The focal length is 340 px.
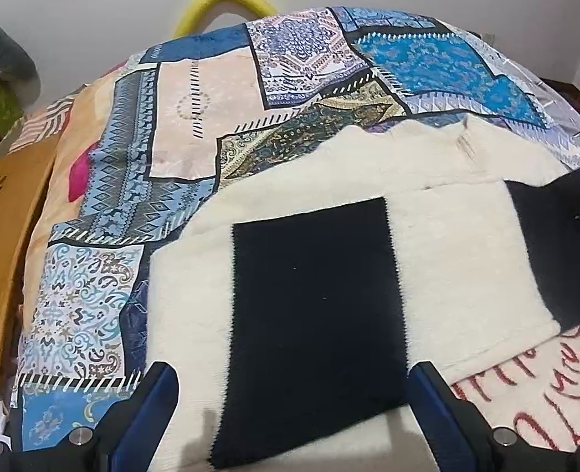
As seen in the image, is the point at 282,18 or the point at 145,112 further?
the point at 282,18

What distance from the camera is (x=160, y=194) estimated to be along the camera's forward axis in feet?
1.31

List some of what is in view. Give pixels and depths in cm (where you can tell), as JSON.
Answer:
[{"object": "patchwork bedspread", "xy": [193, 102], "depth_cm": 49.2}, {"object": "yellow ring", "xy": [225, 2]}]

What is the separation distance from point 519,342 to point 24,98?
1830 millimetres

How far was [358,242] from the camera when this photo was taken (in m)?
0.21

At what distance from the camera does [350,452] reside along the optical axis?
13.2cm

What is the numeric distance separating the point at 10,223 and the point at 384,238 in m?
0.56

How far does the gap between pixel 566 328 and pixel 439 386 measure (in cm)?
14.5

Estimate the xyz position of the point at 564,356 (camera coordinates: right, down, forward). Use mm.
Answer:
(159, 63, 140)

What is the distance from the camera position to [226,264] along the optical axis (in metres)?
0.21

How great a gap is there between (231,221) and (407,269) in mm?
124

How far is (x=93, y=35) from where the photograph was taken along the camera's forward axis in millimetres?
1052

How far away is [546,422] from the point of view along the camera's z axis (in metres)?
0.11

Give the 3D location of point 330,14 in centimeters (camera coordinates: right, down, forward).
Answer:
(7.8, -44.0, 56.6)

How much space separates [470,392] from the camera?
0.14 metres

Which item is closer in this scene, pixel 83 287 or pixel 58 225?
pixel 83 287

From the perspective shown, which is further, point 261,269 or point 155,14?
point 155,14

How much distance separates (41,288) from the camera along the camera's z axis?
260 millimetres
